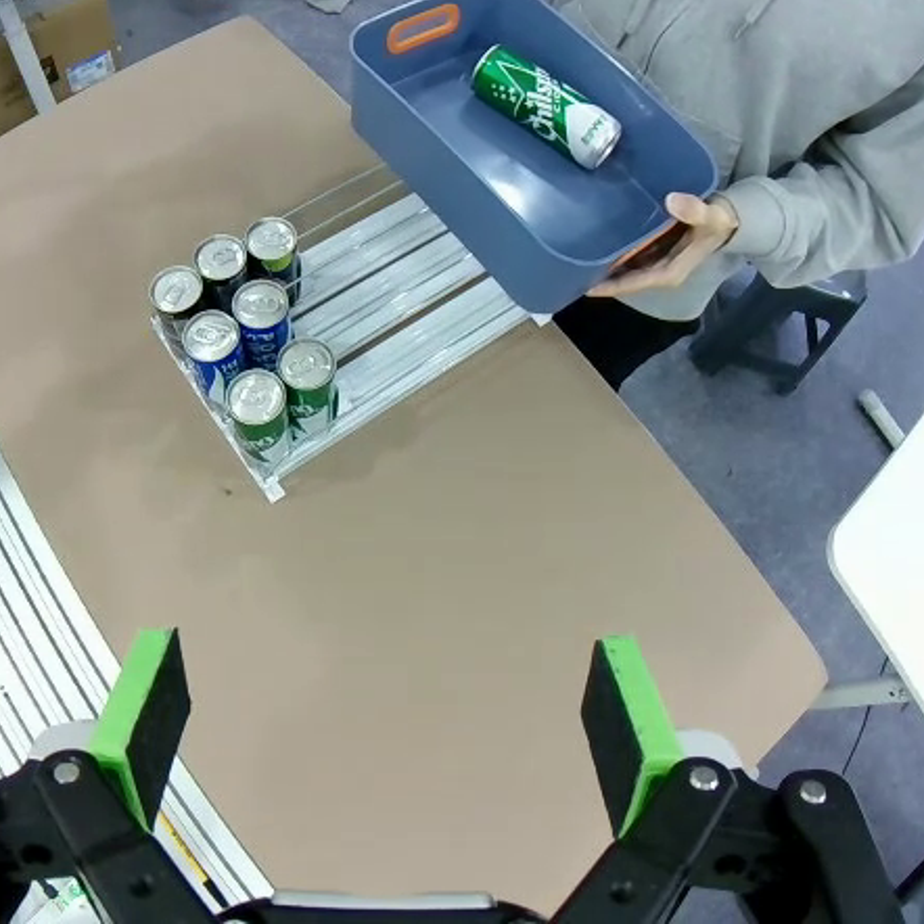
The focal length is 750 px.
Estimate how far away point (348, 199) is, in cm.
88.6
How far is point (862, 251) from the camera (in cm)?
58.4
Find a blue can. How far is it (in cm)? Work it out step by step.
Position in the image: (214, 348)
Opposite edges: (192, 361), (241, 354)
Size in the image = sqrt((241 - 192)^2 + (361 - 354)^2) = 49 px
Actual size ≈ 4.5 cm
Depth = focal length * actual size / size in the image = 750 * 4.5 / 49 = 68.9 cm
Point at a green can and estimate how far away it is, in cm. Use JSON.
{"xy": [511, 82], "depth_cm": 59.2}
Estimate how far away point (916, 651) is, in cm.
72.2
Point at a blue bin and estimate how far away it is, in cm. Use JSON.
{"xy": [502, 214], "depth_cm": 52.9}
